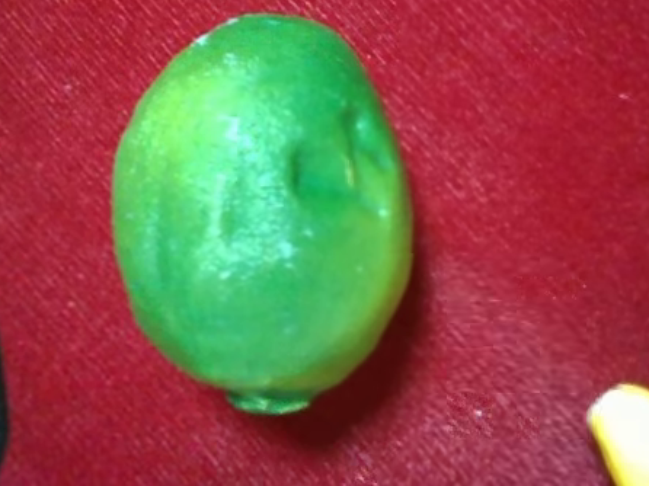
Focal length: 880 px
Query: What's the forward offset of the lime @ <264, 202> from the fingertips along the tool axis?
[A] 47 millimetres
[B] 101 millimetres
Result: A
